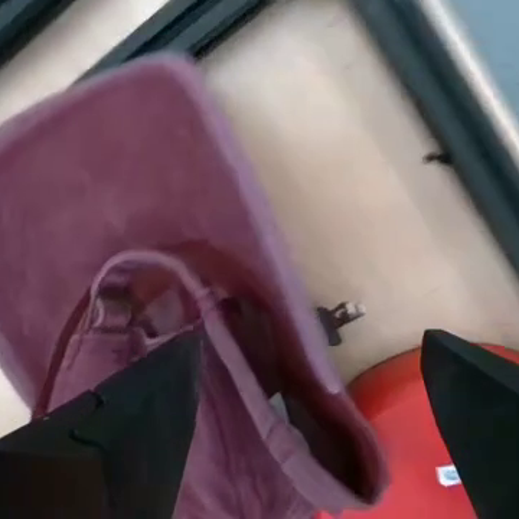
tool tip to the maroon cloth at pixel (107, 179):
14 cm.
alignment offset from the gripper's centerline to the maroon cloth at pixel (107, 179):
8 cm to the left / 2 cm up.
